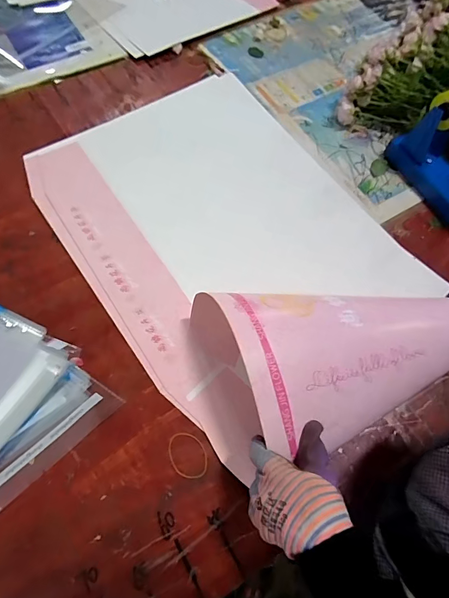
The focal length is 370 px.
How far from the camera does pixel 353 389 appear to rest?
1.374 ft

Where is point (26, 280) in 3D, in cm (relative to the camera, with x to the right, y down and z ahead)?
(-30.5, -2.6, 56.8)

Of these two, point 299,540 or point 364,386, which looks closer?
point 299,540

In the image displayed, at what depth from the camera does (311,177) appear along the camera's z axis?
0.686m

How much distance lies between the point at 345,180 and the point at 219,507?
1.912 ft

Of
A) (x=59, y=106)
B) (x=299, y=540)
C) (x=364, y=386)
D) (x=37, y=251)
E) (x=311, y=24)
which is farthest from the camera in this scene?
(x=311, y=24)

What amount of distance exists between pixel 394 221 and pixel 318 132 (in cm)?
24.0

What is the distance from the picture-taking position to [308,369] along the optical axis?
1.340ft

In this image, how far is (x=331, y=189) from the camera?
675 mm

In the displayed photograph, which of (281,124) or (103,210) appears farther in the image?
(281,124)

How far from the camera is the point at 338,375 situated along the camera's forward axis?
1.365ft

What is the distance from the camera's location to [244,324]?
0.414m

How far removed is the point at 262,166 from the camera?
68.9 centimetres

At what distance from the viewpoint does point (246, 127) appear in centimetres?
71.3

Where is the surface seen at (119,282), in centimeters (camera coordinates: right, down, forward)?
(-16.1, -2.3, 56.7)

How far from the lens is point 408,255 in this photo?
61.5cm

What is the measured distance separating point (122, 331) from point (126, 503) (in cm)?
22.7

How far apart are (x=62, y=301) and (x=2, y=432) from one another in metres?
0.197

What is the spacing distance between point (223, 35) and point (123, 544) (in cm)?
100.9

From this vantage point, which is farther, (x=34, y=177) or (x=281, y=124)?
(x=281, y=124)

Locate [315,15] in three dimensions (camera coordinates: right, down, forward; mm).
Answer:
(220, -684, 936)

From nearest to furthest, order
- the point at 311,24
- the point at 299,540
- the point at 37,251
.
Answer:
the point at 299,540 < the point at 37,251 < the point at 311,24

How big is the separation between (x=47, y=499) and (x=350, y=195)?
2.170 ft
